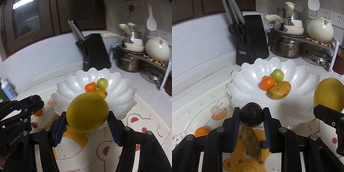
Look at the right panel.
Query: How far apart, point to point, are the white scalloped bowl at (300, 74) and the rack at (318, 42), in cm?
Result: Close to 23.7 centimeters.
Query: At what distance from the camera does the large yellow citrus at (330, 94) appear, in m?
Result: 0.102 meters.
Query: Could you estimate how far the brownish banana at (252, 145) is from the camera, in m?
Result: Looks like 0.184 meters.
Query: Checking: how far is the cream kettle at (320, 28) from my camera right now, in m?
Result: 0.372 meters, roughly.
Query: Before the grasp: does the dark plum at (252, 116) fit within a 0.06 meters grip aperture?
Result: yep
